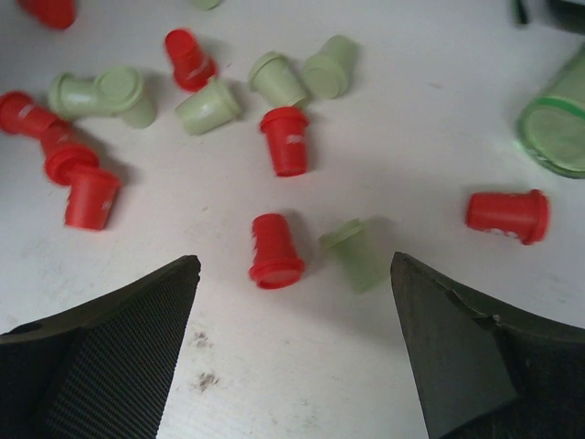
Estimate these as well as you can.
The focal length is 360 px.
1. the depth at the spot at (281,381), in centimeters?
Around 22.9 cm.
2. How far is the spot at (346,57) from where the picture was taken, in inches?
Looks like 10.6 in.
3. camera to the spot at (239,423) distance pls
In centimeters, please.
The spot at (239,423) sits about 22.4 cm away.
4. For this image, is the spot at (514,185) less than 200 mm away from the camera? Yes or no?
no
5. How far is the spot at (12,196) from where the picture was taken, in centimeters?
Its depth is about 28.2 cm.
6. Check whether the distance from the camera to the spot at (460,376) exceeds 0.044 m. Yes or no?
yes
